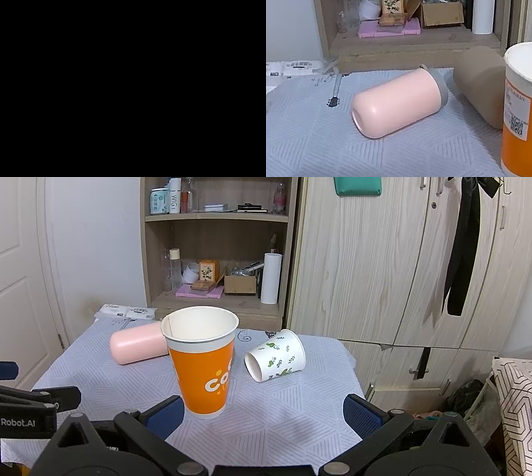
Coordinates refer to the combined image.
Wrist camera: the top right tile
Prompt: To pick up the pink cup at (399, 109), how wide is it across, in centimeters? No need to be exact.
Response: The pink cup at (399, 109): about 6 cm.

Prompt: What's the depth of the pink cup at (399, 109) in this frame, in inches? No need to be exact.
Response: Approximately 15 in.

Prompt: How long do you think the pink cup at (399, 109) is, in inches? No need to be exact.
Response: Around 5 in long.

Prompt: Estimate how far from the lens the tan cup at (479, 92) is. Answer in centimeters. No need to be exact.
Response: I'd estimate 38 cm.

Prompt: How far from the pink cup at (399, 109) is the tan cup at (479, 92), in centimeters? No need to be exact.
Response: Roughly 10 cm in a straight line.

